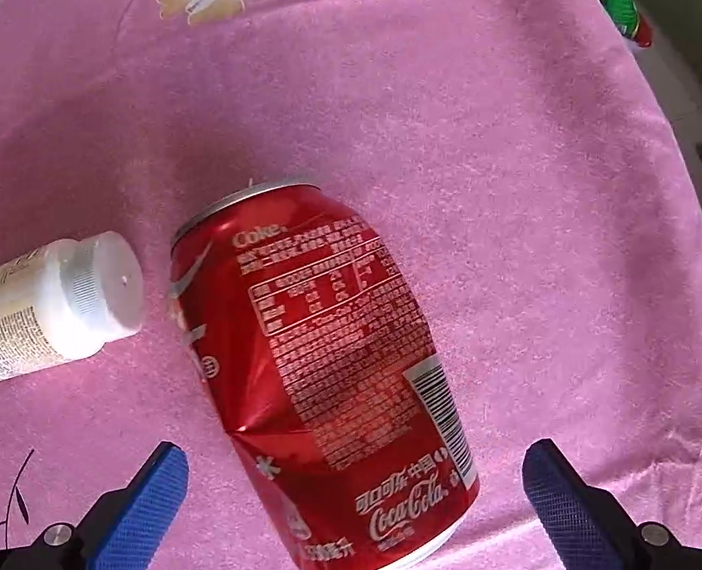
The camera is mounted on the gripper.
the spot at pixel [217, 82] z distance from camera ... 15.9 cm
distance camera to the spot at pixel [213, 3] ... 16.7 cm
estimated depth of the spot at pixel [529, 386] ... 14.2 cm
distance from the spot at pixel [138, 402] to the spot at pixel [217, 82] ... 13.7 cm
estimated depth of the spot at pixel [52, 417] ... 13.8 cm
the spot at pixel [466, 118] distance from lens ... 15.8 cm
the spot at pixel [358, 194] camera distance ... 15.2 cm
